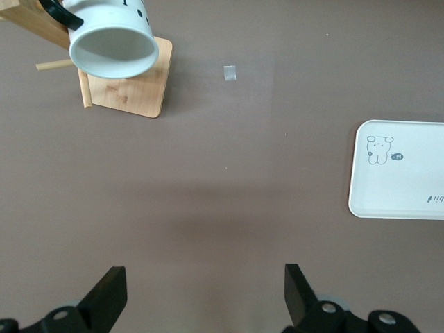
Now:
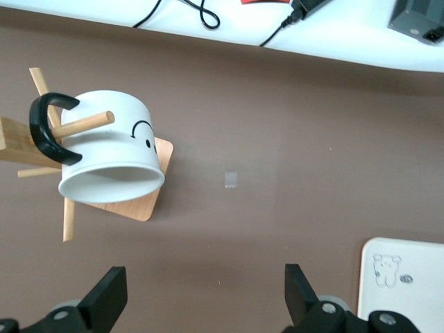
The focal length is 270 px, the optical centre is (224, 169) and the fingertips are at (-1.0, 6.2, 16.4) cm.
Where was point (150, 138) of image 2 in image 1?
[142, 10]
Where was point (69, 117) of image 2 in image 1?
out of view
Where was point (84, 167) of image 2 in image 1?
[86, 29]
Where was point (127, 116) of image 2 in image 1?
out of view
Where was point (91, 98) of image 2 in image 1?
out of view
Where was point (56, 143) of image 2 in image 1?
[61, 6]
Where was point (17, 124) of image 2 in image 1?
out of view
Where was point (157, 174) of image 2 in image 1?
[152, 44]
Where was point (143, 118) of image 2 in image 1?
out of view
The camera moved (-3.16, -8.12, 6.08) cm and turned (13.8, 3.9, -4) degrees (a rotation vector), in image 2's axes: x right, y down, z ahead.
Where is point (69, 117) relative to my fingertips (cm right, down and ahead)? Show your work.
Match in image 1: out of view, so can't triangulate
Depth ≈ 23.8 cm
Right of the camera = (x - centre x) · depth / focal length = (69 - 224) · 23.8 / 270 = -13.7 cm
Down from the camera = (y - centre y) · depth / focal length = (117 - 169) · 23.8 / 270 = -4.6 cm
Offset = (right, down, depth) - fingertips = (-13.7, -4.6, 23.8) - (-1.0, 6.2, 16.4) = (-12.7, -10.8, 7.4) cm
Between the fingers? no
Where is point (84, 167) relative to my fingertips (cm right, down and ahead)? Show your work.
Match in image 1: (86, 29)
Lens distortion: small
Corrected for the turn = (86, 29) rotated by (-13.8, -3.9, 4) degrees = (84, 91)
Shift in y = 91 - 167 = -76 px
Pixels from centre = 91 - 169 = -78 px
Depth = (focal length · move down - pixels from centre · move ahead) / shift = (270 · (-8.12) - (-78) · 6.08) / (-76) = (-2192.4 - (-474.24)) / (-76) = -1718.16 / (-76) = 22.6 cm
Right of the camera = (x - centre x) · depth / focal length = (84 - 224) · 22.6 / 270 = -11.7 cm
Down from the camera = (y - centre y) · depth / focal length = (167 - 169) · 22.6 / 270 = -0.2 cm
Offset = (right, down, depth) - fingertips = (-11.7, -0.2, 22.6) - (-1.0, 6.2, 16.4) = (-10.7, -6.4, 6.2) cm
Between the fingers? no
